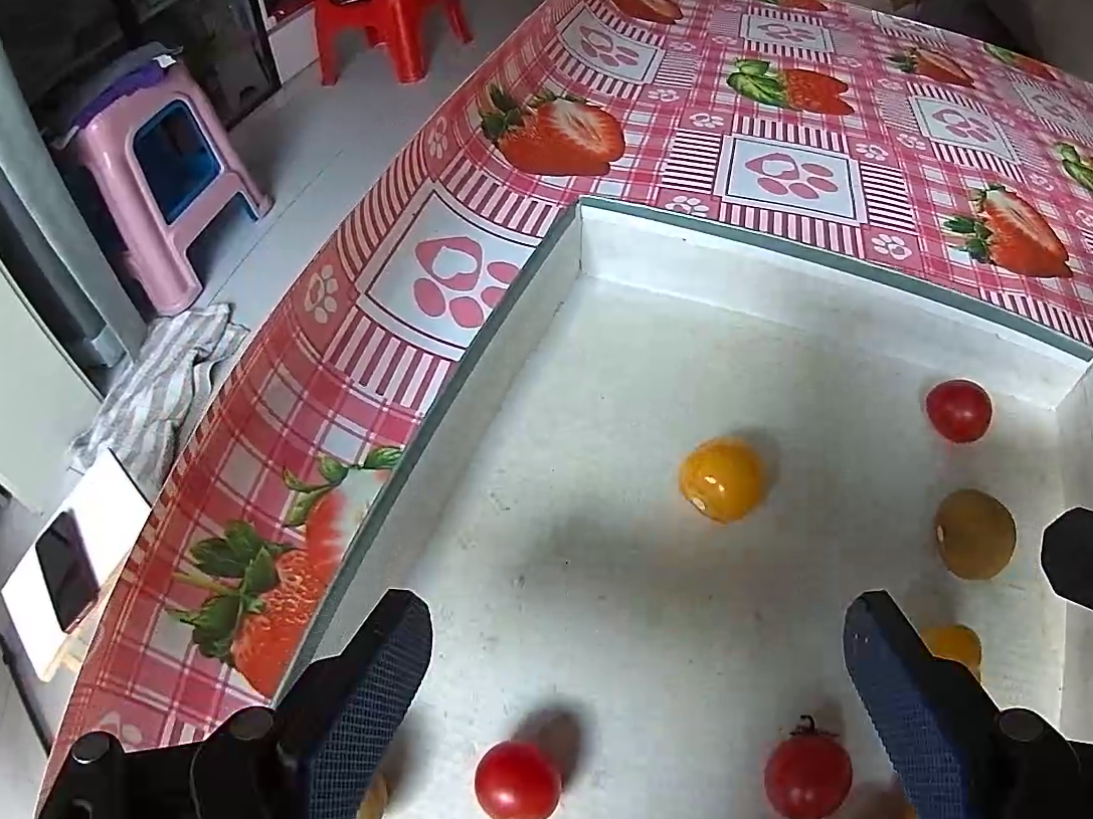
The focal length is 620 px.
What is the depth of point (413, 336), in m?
0.211
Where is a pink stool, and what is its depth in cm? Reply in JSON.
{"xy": [163, 166], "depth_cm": 90.0}
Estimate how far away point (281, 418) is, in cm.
16.6
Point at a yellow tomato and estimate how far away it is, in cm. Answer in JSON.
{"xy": [720, 480], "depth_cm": 16.9}
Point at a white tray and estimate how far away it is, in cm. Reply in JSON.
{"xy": [831, 266], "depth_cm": 20.5}
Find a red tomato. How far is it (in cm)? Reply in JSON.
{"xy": [958, 412], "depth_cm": 18.8}
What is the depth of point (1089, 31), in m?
1.178
